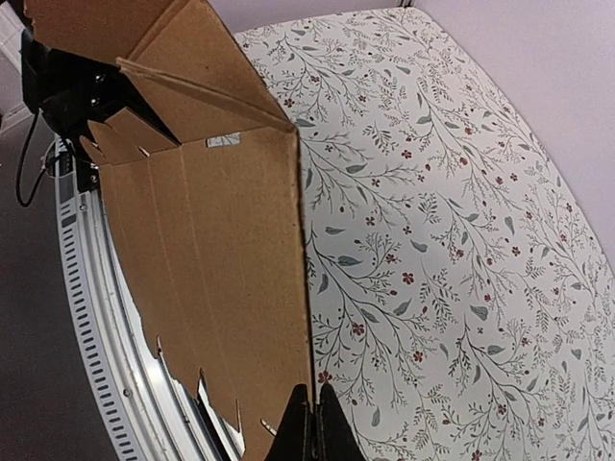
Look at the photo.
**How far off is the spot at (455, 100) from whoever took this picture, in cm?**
55.5 centimetres.

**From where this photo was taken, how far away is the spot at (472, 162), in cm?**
50.2 centimetres.

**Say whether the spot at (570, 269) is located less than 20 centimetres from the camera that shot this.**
Nope.

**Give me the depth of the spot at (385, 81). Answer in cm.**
55.3 centimetres.

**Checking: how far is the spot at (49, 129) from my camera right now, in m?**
0.462 metres.

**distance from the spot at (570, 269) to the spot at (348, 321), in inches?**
16.4 inches.

